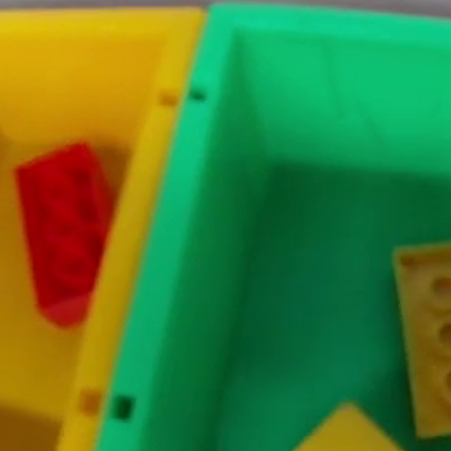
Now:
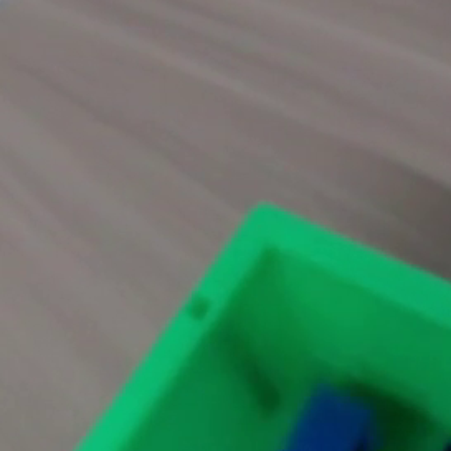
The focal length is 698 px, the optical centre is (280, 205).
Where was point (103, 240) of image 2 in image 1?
out of view
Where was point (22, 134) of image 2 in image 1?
out of view
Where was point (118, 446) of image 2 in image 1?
out of view
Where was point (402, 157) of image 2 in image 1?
out of view
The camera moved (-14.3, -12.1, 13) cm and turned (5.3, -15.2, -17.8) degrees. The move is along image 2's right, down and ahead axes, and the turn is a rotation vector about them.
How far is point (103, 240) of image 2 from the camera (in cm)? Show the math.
In image 1: out of view, so can't triangulate
Estimated depth ~ 29.9 cm
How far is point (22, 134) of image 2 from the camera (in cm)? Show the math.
In image 1: out of view, so can't triangulate
Estimated depth ~ 35.1 cm
